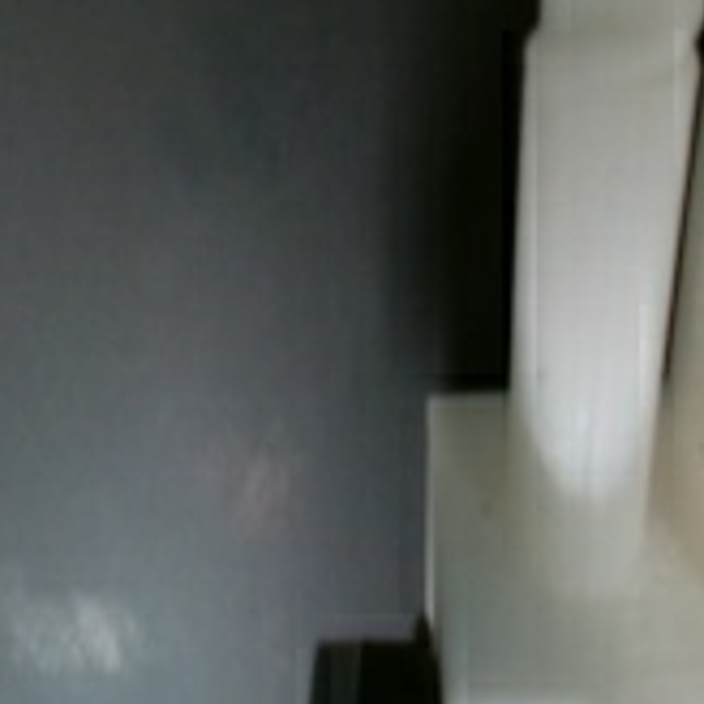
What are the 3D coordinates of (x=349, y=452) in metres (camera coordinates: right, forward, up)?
(0.000, 0.102, -0.008)

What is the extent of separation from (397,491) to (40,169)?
5.5 centimetres

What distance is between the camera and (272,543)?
10.7 centimetres

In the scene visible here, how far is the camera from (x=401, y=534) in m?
0.11

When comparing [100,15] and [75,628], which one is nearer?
[100,15]

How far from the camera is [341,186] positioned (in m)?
0.08

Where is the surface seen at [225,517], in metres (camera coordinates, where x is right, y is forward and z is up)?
(-0.019, 0.106, -0.014)

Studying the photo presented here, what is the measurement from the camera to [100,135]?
0.09m

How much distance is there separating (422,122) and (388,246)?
0.047 ft

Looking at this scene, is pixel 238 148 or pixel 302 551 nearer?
pixel 238 148

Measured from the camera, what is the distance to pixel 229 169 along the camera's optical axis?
88 millimetres

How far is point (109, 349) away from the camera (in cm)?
9.9

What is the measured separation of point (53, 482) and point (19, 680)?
0.085ft

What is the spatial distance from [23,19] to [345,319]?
45 millimetres

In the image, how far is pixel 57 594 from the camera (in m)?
0.11

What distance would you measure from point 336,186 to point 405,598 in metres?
0.04

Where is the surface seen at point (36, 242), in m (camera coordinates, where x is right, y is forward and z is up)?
(-0.042, 0.095, 0.008)

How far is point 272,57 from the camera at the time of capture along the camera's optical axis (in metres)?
0.08

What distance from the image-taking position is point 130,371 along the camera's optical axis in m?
0.10

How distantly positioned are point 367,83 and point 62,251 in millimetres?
46

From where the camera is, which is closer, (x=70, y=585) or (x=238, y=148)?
(x=238, y=148)
